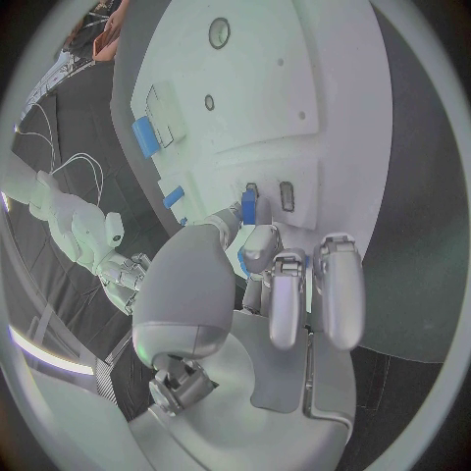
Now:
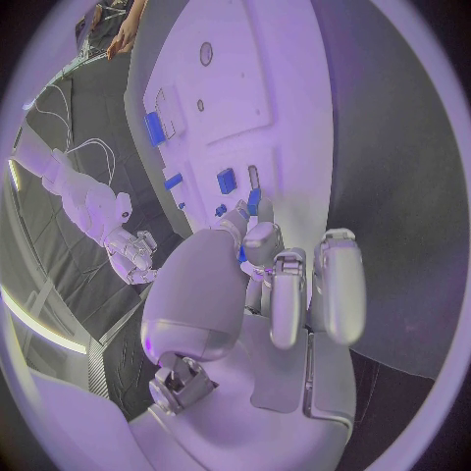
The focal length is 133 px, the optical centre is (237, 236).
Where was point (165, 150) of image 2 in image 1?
[160, 160]
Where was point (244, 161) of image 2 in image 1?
[274, 176]
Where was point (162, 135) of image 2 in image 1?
[156, 144]
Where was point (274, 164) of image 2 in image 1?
[317, 182]
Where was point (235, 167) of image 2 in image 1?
[259, 182]
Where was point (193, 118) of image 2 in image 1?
[198, 119]
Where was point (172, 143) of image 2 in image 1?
[169, 152]
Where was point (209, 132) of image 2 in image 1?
[223, 138]
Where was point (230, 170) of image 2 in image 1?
[251, 185]
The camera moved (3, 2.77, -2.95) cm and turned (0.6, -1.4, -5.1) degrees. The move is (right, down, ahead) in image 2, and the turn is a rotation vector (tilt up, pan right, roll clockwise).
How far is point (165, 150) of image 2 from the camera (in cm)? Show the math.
Same point in image 1: (160, 160)
Lens distortion: too large to triangulate
Depth by eye ≈ 27.0 cm
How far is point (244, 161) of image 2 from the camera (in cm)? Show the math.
Same point in image 1: (274, 176)
Lens distortion: too large to triangulate
Depth by eye ≈ 13.4 cm
